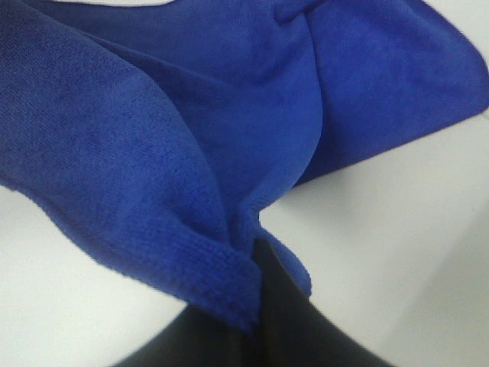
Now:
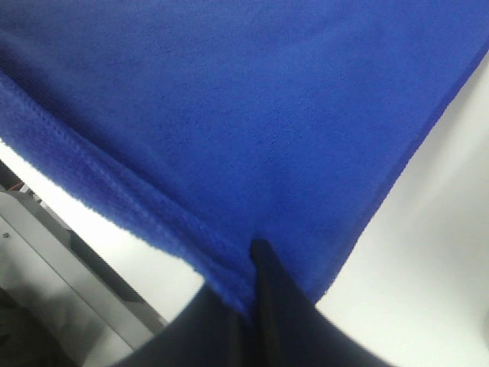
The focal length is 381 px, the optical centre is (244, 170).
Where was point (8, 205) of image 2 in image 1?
out of view
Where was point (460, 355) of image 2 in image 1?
out of view
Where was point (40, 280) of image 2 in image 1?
out of view
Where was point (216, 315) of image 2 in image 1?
on the gripper
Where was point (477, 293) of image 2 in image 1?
out of view
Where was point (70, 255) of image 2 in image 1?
out of view
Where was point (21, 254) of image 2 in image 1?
out of view
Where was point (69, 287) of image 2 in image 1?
out of view
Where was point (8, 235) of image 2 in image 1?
out of view
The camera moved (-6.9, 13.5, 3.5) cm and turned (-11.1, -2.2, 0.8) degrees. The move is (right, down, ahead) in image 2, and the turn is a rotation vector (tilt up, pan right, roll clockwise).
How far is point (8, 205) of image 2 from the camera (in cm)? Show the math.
Same point in image 1: out of view, so can't triangulate
Depth by eye ≈ 66.1 cm
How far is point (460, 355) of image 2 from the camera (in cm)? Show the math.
Same point in image 1: out of view, so can't triangulate
Depth by eye ≈ 33.6 cm
